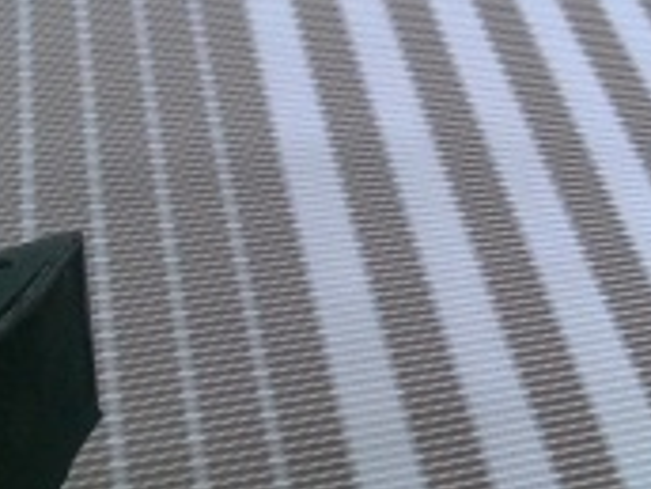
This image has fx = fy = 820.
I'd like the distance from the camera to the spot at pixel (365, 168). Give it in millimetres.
172 mm.
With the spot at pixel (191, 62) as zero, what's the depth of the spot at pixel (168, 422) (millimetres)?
-44 mm.
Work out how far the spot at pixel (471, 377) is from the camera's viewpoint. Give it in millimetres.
149 mm.
